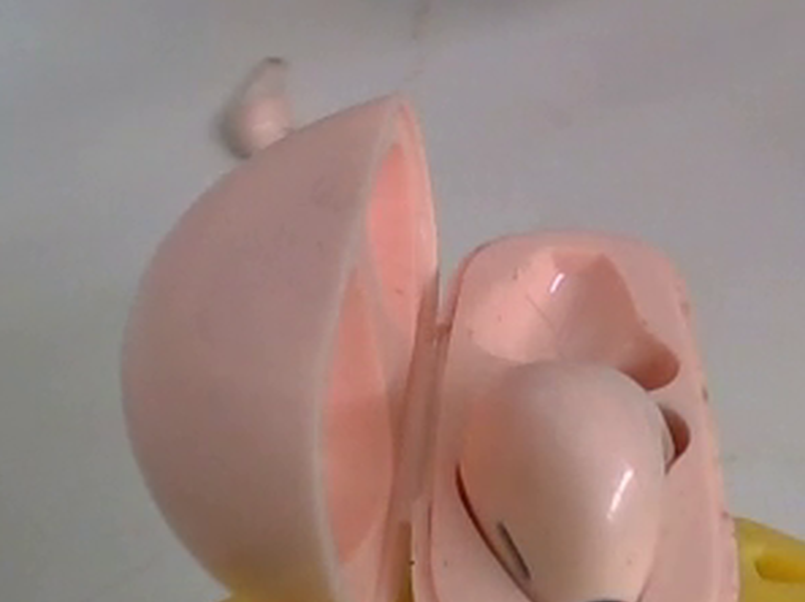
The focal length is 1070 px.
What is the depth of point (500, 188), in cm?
26.0
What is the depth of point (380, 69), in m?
0.274
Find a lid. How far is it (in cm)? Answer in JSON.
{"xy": [280, 315], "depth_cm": 6.1}
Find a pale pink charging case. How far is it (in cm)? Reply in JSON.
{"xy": [299, 389], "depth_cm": 5.7}
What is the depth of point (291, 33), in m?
0.274
